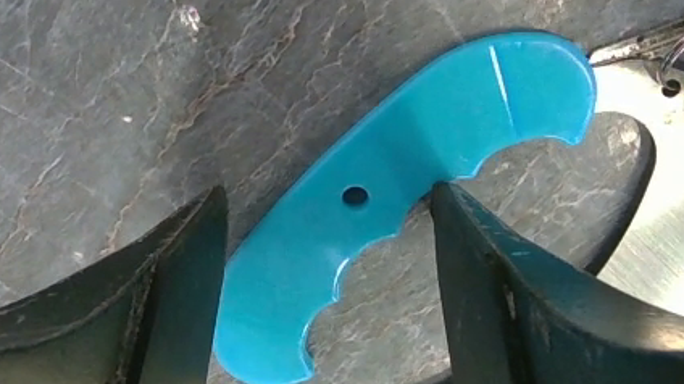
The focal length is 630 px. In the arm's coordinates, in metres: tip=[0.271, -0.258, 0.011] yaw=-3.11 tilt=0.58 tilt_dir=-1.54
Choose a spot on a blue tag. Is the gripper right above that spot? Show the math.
Blue tag: pixel (408, 170)
Where the gripper would land: (329, 200)
Offset right in the image ~ 0.019 m
Offset up in the image ~ 0.008 m
Image right, in the arm's axes = (cos(yaw), sin(yaw)) = (cos(-3.11), sin(-3.11)) = (-1.000, -0.032)
Image up, in the arm's axes = (-sin(yaw), cos(yaw)) = (0.032, -1.000)
Move = offset right * image right + offset up * image up = 0.019 * (-1.000, -0.032) + 0.008 * (0.032, -1.000) = (-0.019, -0.009) m
New position = tip + move = (0.271, -0.258) + (-0.019, -0.009) = (0.252, -0.267) m
Distance to move = sqrt((-0.019)**2 + (-0.009)**2) = 0.021 m
Lined up (within 0.02 m)? 0.021 >= 0.02, so no
